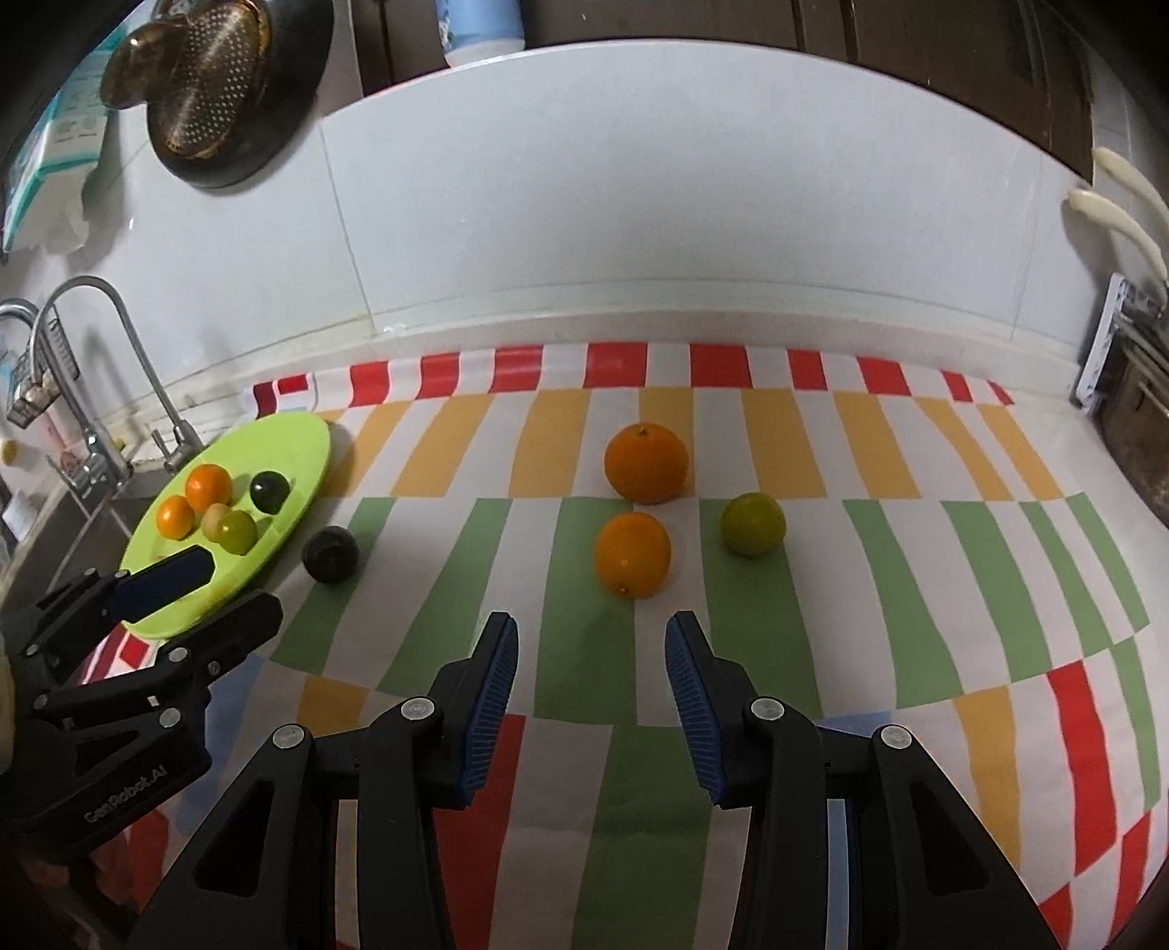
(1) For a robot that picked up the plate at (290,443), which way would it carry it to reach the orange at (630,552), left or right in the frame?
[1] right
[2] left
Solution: 1
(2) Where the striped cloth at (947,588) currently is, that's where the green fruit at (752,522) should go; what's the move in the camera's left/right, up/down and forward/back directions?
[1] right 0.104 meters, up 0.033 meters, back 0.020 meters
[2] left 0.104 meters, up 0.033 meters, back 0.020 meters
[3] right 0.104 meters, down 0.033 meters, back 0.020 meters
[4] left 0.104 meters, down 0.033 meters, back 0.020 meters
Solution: 3
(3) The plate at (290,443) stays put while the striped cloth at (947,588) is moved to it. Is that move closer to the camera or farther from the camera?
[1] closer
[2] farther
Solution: 2
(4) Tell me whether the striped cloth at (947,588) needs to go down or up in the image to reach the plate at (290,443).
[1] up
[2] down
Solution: 1
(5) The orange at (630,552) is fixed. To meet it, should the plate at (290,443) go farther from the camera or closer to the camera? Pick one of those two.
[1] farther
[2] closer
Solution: 2
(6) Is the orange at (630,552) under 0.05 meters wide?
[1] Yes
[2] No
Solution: 1
